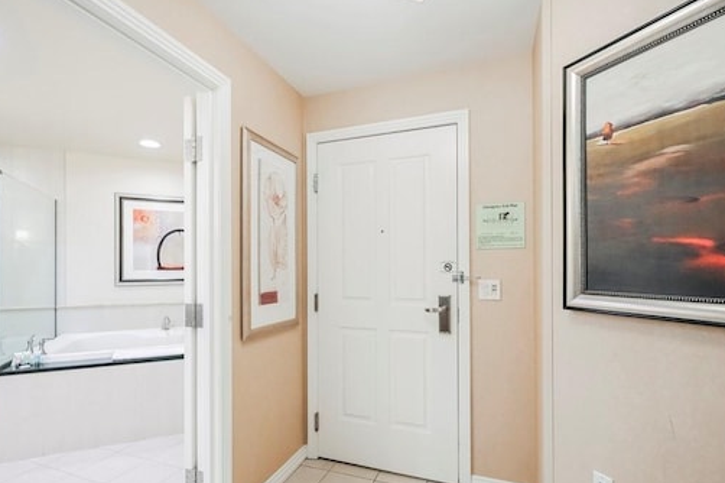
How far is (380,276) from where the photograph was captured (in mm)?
2198

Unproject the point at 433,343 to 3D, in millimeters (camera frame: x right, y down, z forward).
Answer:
(410, 597, 2060)

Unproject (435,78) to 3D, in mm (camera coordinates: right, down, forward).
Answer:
(421, -938, 2197)

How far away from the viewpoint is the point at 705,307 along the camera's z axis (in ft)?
3.16

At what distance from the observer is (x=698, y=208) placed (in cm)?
100

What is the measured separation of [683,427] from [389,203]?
63.1 inches

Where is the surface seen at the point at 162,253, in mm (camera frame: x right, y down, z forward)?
(-2125, 144, 3762)

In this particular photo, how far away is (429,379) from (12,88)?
3.11 m

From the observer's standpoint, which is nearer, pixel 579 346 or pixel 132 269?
pixel 579 346

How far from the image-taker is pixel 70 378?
2.32m

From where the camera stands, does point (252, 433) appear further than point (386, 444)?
No

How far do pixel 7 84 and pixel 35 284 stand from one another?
182cm

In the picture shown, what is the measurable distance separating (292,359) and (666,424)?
5.84 feet

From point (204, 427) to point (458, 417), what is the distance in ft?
4.39

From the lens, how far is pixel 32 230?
3.15m

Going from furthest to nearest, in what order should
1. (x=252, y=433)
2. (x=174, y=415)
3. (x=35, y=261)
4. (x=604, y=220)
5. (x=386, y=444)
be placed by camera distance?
(x=35, y=261)
(x=174, y=415)
(x=386, y=444)
(x=252, y=433)
(x=604, y=220)

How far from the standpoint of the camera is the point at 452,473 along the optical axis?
6.45ft

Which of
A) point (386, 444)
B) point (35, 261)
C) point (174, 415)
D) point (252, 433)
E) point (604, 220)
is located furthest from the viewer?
point (35, 261)

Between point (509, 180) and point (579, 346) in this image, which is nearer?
point (579, 346)

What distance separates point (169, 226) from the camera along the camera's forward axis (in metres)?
3.83

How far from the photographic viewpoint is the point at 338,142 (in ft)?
7.73

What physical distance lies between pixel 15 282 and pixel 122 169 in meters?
1.36

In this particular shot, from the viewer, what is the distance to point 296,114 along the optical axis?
7.85ft
